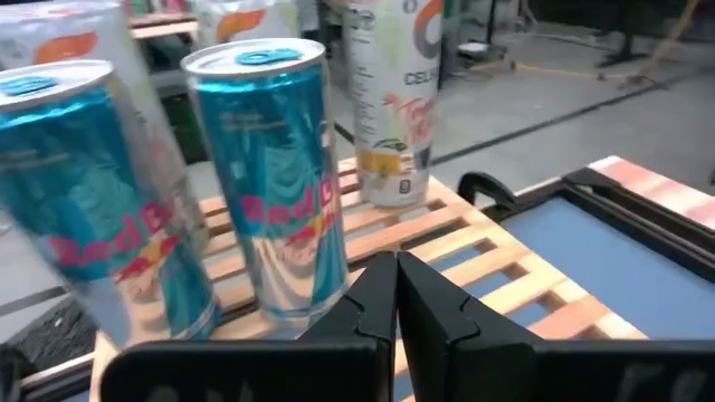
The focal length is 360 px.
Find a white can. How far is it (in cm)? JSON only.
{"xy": [393, 28], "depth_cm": 21.1}
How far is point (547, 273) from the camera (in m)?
0.217
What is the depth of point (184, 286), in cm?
15.8
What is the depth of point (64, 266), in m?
0.132
